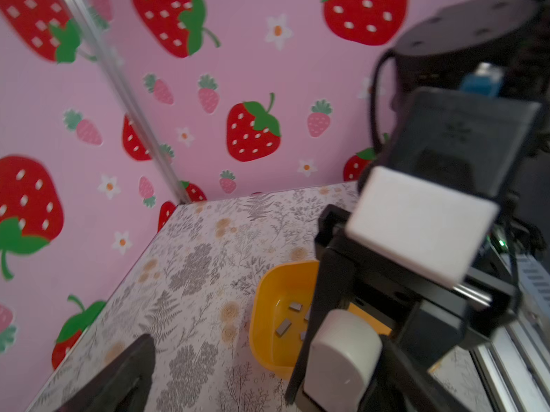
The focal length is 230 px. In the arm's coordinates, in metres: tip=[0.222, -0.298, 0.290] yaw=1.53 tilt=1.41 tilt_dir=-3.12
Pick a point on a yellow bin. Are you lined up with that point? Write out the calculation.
Yellow bin: at (287, 283)
Going straight down, the gripper lands: below the image
Gap right in the image ~ -0.053 m
Gap up in the image ~ 0.230 m
Image right, in the arm's axes = (cos(yaw), sin(yaw)) = (cos(1.53), sin(1.53)) = (0.041, 0.999)
Image up, in the arm's axes = (-sin(yaw), cos(yaw)) = (-0.999, 0.041)
Move = gap right * image right + gap up * image up = -0.053 * (0.041, 0.999) + 0.230 * (-0.999, 0.041) = (-0.232, -0.044) m
New position = tip + move = (0.222, -0.298) + (-0.232, -0.044) = (-0.010, -0.342) m
Distance to move = sqrt((-0.232)**2 + (-0.044)**2) = 0.236 m
Lined up (within 0.02 m)? 0.236 >= 0.02, so no
